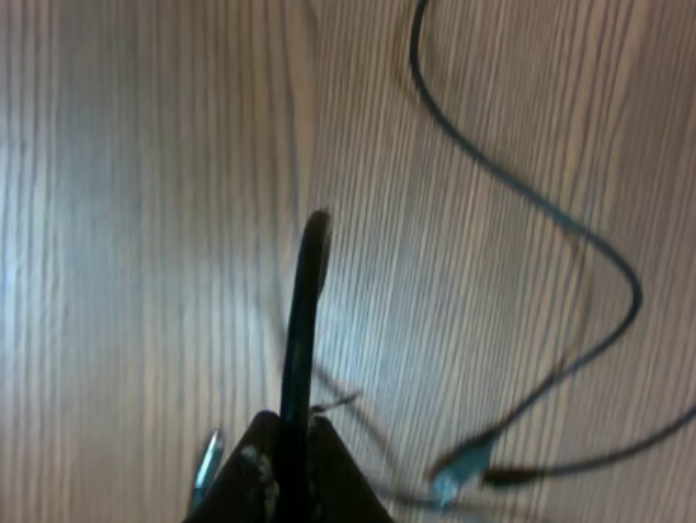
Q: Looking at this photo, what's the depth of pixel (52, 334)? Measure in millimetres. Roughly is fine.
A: about 235 millimetres
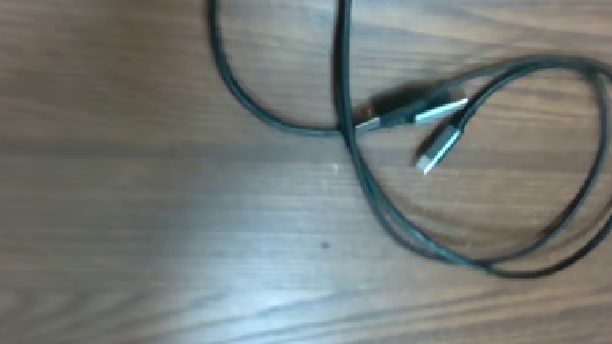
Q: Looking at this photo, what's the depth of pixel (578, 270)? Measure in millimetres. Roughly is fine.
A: about 321 millimetres
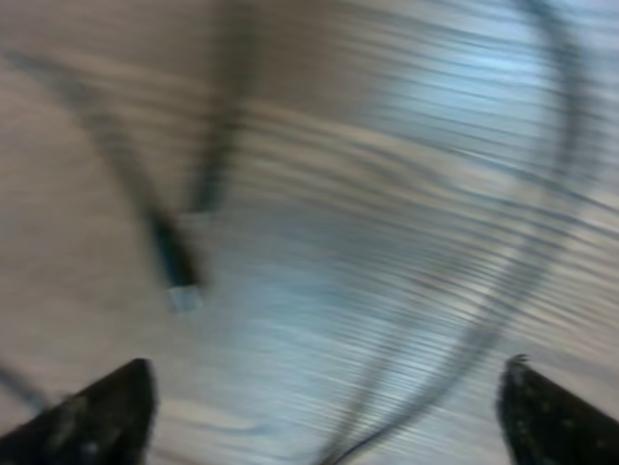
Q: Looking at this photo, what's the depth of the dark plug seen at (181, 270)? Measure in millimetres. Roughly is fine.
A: about 193 millimetres
